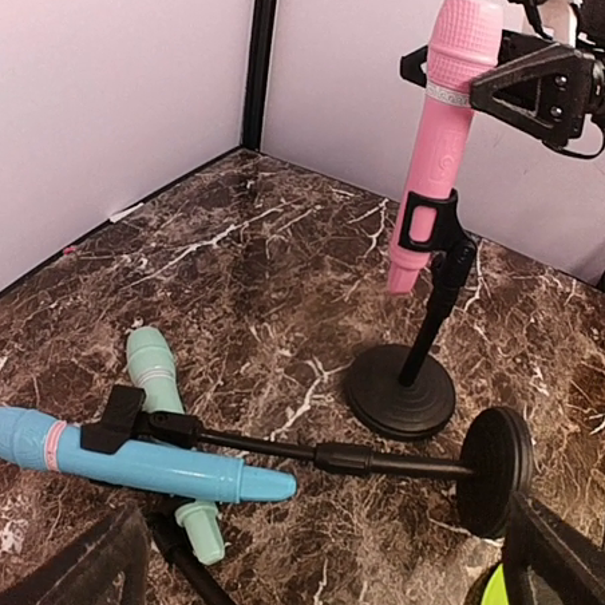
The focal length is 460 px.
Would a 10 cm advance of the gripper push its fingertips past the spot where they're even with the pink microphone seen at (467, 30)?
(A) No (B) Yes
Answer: (A) No
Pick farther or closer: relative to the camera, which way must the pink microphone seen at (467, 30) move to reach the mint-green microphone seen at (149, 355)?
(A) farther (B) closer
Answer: (A) farther
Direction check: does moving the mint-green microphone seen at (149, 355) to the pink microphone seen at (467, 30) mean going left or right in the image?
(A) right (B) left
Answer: (A) right
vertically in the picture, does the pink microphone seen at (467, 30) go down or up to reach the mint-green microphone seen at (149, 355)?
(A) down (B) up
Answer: (A) down
